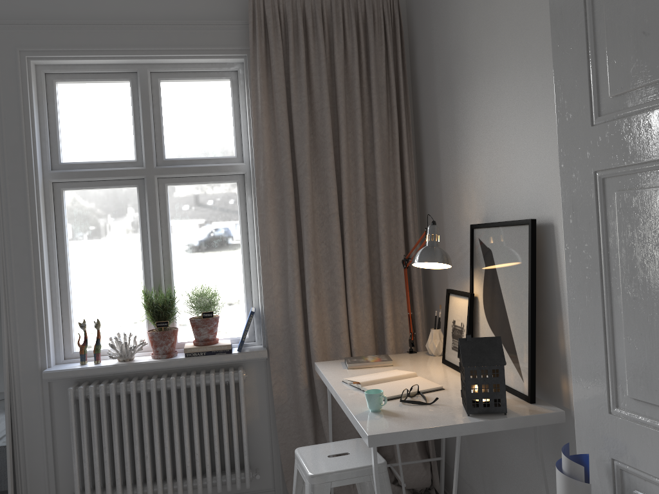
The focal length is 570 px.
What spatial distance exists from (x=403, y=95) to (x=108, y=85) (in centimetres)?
155

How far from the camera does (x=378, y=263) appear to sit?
304 cm

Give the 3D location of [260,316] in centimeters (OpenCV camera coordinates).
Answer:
(-36, 38, 301)

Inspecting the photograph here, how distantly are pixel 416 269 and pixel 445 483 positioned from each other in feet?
3.80

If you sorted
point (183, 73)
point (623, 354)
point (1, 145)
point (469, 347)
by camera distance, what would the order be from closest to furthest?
point (623, 354), point (469, 347), point (1, 145), point (183, 73)

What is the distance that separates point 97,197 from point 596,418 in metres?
2.53

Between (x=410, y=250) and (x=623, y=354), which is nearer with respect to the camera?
(x=623, y=354)

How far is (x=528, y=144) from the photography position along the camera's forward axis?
1.99m

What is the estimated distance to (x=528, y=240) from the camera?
75.3 inches

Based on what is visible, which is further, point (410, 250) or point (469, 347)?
point (410, 250)

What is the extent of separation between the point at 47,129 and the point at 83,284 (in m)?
0.81

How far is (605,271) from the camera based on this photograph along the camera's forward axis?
4.62 ft

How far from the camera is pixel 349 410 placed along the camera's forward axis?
77.2 inches

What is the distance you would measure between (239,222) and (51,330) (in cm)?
109

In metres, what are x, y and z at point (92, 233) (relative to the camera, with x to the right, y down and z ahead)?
(-1.24, -0.06, 2.98)

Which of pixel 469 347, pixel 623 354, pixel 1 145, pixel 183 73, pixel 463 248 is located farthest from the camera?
pixel 183 73

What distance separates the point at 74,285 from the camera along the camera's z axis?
2.97 m

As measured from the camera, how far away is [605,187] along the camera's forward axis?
1401mm

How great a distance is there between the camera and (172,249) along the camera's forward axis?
120 inches

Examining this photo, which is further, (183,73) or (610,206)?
(183,73)

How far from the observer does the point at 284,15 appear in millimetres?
2961

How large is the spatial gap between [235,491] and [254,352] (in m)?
0.75

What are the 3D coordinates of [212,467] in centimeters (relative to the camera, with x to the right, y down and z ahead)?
(-61, 115, 294)
